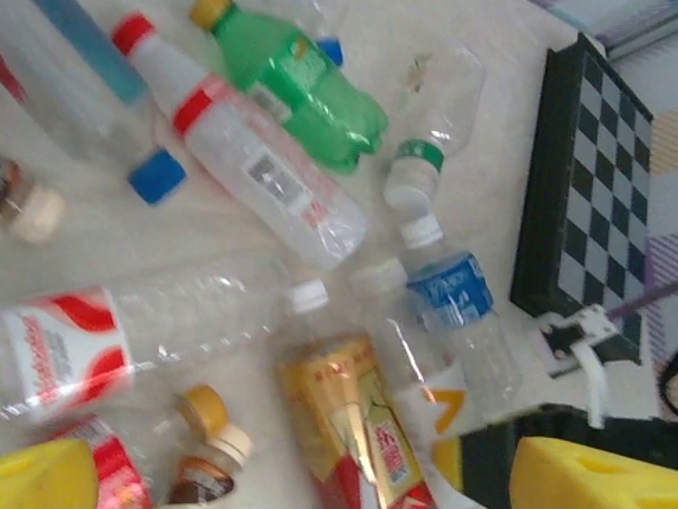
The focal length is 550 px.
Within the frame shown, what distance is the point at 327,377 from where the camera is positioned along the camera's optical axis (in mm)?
336

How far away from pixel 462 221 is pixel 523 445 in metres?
0.46

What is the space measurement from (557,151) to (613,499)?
60.1 cm

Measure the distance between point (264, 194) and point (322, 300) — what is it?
0.257 ft

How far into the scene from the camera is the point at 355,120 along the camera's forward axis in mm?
400

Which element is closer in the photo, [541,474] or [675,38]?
[541,474]

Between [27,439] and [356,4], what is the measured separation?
438 millimetres

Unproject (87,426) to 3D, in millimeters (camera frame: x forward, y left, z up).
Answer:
(256, 122, -83)

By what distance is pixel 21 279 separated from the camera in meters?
0.29

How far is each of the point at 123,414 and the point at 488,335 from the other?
282mm

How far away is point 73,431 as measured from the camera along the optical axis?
254mm

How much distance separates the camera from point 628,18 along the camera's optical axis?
0.81 metres

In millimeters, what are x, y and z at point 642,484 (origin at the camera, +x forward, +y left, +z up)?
(75, -40, -31)

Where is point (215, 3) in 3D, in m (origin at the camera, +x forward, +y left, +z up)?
(0.357, 0.082, 0.166)

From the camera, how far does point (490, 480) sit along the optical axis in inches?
13.26

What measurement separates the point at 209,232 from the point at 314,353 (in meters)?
0.11

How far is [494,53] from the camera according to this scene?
63.4 cm

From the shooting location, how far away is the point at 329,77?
0.38 metres

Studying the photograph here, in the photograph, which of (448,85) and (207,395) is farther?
(448,85)

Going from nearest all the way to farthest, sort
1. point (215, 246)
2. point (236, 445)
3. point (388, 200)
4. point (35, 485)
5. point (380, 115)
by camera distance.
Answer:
point (35, 485), point (236, 445), point (215, 246), point (380, 115), point (388, 200)

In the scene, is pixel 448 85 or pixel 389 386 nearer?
pixel 389 386

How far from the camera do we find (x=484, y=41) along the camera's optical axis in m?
0.63

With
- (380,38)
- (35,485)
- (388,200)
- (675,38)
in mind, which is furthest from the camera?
(675,38)
